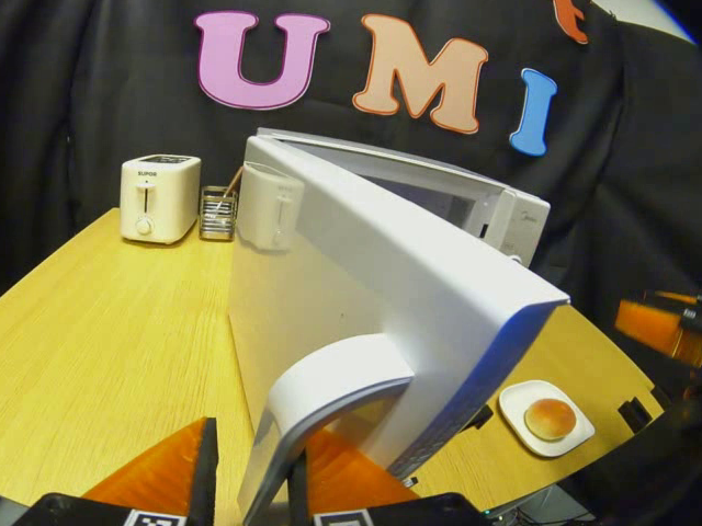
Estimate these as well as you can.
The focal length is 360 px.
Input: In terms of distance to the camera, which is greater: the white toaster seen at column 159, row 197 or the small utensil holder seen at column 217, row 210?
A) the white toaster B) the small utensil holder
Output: B) the small utensil holder
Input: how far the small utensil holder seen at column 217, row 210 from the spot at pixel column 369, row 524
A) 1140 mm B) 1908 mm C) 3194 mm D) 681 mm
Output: D) 681 mm
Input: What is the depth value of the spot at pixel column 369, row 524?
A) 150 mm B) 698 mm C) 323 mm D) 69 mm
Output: D) 69 mm
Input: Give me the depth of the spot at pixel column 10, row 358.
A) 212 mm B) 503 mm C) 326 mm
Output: A) 212 mm
